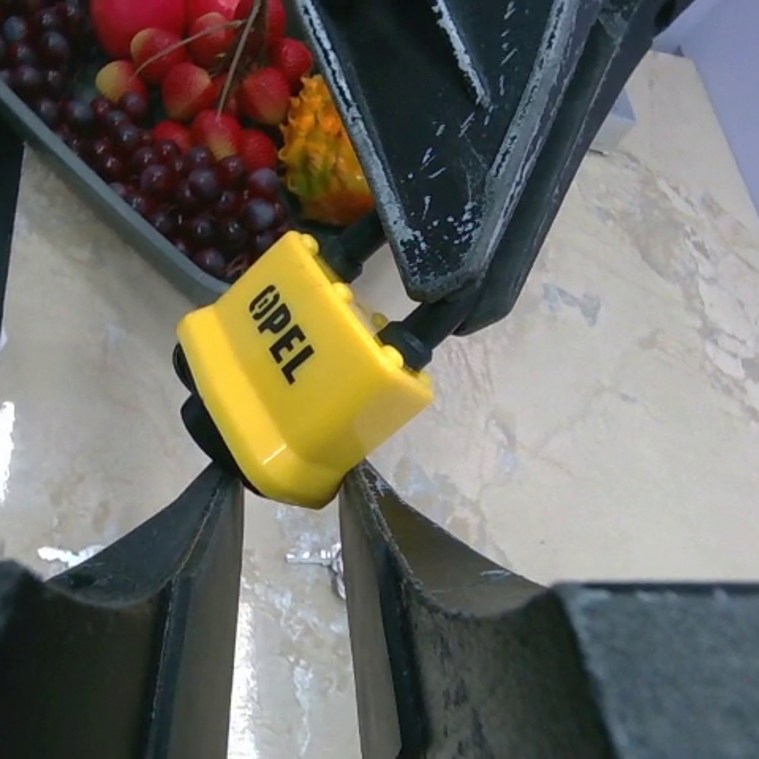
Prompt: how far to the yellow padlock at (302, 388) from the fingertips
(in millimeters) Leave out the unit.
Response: 37

